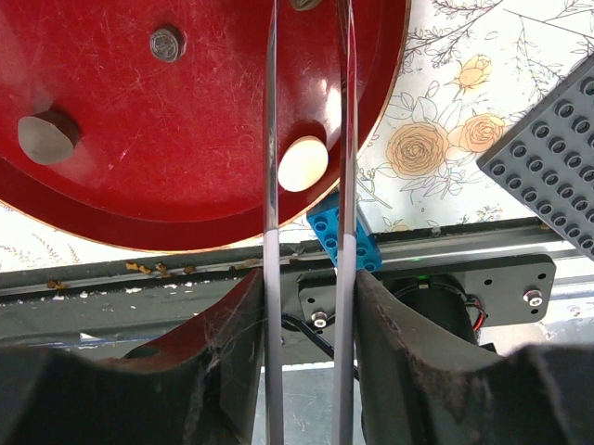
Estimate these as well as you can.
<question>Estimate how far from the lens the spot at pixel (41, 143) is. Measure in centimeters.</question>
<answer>I'd estimate 24.9 centimeters.</answer>
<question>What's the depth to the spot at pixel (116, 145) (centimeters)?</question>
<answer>Roughly 26.9 centimeters.</answer>
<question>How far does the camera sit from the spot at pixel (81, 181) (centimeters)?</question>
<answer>Its depth is about 28.7 centimeters.</answer>
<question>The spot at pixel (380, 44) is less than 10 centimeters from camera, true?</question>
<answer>no</answer>
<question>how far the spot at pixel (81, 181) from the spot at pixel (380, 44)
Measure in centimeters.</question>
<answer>That's roughly 22.0 centimeters.</answer>
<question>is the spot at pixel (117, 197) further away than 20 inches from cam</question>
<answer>no</answer>
